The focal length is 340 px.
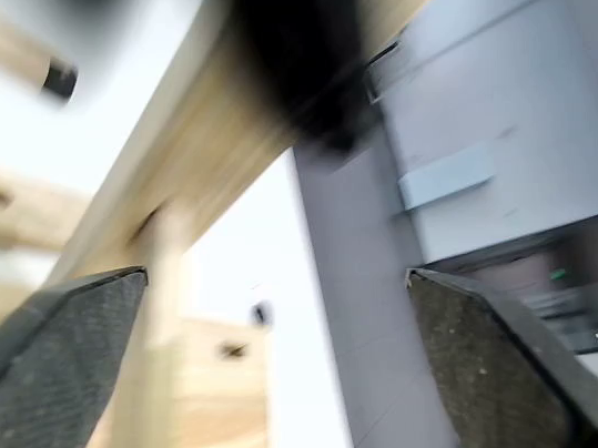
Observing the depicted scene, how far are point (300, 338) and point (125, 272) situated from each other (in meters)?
0.443

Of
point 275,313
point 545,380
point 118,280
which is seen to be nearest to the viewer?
point 545,380

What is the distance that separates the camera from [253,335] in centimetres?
31.1

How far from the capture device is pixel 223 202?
0.162 meters

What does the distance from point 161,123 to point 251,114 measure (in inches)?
1.18

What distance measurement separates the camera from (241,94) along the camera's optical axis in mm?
112

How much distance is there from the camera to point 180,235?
0.139m

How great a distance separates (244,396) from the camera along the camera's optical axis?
29.0 cm

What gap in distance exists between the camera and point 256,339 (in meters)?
0.312

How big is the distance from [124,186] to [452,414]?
121 mm

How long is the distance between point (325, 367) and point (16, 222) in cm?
45.3

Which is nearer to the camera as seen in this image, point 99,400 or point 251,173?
point 99,400

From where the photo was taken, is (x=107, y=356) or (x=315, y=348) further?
(x=315, y=348)

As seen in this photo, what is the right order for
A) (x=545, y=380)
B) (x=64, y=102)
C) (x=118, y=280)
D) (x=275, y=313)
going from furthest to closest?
(x=275, y=313)
(x=64, y=102)
(x=118, y=280)
(x=545, y=380)

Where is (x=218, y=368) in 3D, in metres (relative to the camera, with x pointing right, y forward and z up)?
(-0.070, 0.276, -0.125)

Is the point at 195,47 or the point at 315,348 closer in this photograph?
the point at 195,47

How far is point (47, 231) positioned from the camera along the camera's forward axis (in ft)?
0.810

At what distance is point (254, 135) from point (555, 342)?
10.6 centimetres

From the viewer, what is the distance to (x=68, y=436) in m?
0.061

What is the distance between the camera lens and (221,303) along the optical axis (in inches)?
15.41

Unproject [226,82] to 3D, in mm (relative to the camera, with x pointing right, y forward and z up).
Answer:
(-22, 106, 43)

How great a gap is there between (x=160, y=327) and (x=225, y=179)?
6.7 cm

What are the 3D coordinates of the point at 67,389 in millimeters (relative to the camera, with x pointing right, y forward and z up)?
(-45, 61, -32)
